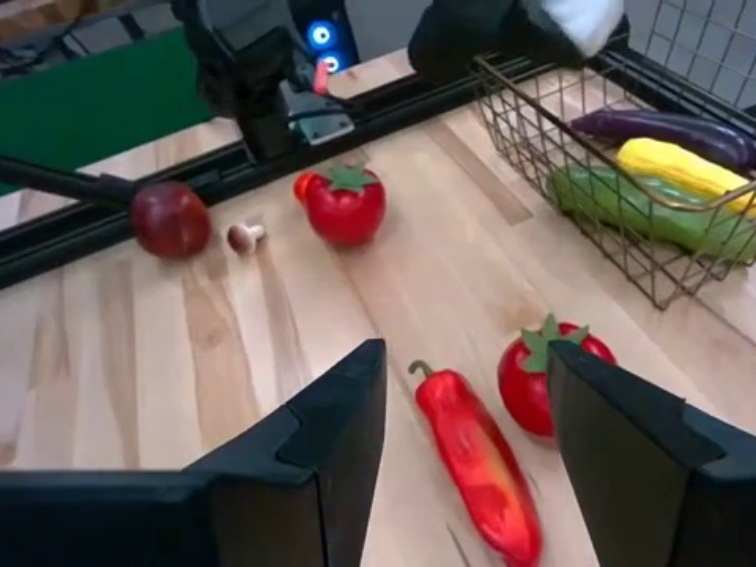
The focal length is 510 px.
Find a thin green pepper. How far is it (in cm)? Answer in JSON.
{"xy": [585, 188], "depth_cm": 40.3}
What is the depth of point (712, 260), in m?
0.385
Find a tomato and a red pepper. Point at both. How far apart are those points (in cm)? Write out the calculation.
Tomato: pixel (344, 194), depth: about 41.8 cm
Red pepper: pixel (476, 455), depth: about 28.1 cm
Difference across the image: about 19.2 cm
Depth difference = 41.8 - 28.1 = 13.7 cm
Total distance = sqrt(difference across the image^2 + depth difference^2) = sqrt(19.2^2 + 13.7^2) = 23.6 cm
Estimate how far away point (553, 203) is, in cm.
45.2
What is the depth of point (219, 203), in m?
0.538
